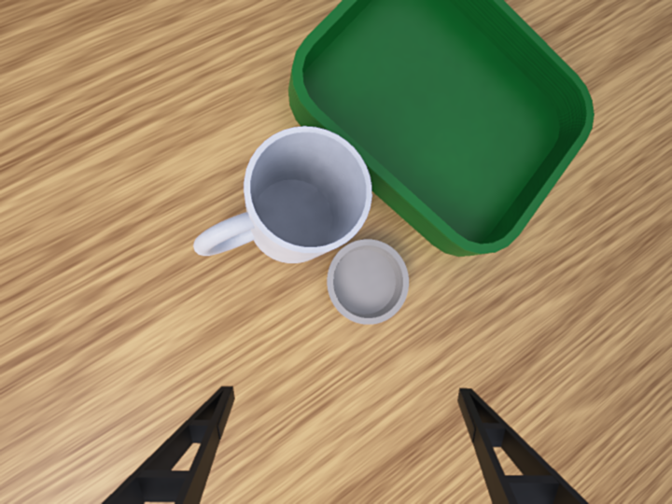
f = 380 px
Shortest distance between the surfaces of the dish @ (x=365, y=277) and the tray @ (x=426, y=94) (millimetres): 29
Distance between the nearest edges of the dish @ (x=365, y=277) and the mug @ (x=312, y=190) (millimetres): 9
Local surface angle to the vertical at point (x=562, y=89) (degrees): 0
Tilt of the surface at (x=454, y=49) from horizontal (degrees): 0
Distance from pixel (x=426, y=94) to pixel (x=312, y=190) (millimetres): 135
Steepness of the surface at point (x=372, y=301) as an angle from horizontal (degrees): 0
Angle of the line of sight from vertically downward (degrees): 13
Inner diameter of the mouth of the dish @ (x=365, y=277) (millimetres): 57
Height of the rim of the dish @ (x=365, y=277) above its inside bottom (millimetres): 11
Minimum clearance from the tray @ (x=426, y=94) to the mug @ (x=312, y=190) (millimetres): 28
